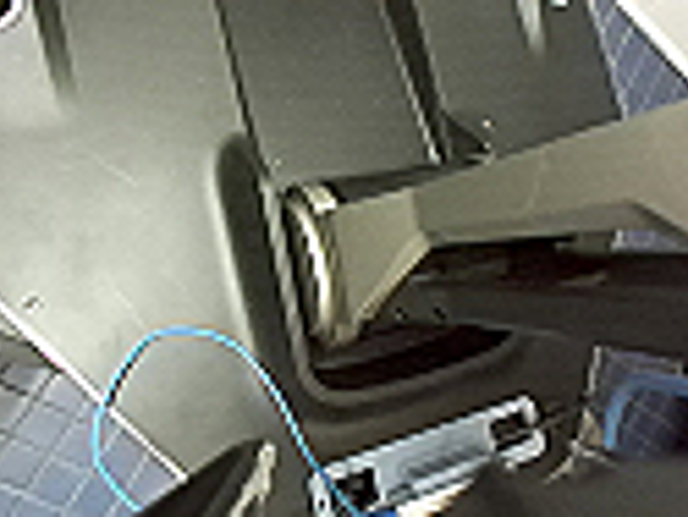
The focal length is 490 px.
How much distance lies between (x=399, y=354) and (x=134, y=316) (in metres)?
0.226

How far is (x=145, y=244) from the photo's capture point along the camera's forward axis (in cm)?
36.5

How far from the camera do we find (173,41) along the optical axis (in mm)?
402

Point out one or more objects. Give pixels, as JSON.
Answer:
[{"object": "thin blue cable", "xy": [189, 332]}]

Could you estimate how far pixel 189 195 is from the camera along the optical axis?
0.382 m

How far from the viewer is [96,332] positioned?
342mm

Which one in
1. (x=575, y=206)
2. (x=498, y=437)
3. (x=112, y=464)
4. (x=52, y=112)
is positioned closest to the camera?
(x=575, y=206)

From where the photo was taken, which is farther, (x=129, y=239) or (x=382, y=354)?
(x=382, y=354)

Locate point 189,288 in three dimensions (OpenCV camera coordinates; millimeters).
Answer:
(-117, 23, 370)

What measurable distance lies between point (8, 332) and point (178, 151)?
18.2cm

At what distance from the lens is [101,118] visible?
1.222 ft

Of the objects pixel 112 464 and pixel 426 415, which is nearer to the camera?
pixel 426 415

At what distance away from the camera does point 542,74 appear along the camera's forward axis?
53.1 centimetres

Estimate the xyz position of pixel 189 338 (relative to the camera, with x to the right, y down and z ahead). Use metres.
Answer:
(-0.115, 0.060, 0.362)

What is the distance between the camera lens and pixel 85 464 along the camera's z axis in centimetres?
62.3

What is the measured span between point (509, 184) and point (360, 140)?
0.303 meters

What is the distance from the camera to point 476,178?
20.5cm
